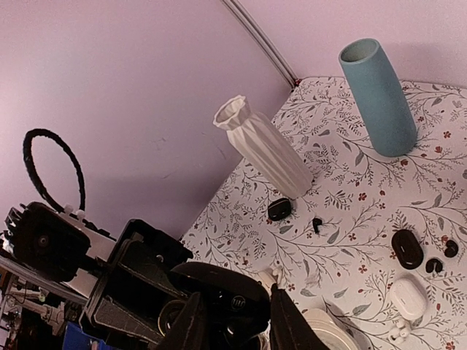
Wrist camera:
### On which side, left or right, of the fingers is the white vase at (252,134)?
Right!

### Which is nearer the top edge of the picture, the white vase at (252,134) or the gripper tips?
The white vase at (252,134) is nearer the top of the picture than the gripper tips.

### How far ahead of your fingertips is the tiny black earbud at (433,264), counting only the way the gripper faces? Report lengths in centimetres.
11.8 cm.

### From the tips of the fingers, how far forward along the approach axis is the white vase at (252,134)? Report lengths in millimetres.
Still 331 mm.

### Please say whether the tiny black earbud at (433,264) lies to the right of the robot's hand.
Yes

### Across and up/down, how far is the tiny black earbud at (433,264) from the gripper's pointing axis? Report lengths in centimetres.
Shift 28.7 cm right and 14.3 cm down.

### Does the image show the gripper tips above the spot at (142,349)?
Yes.

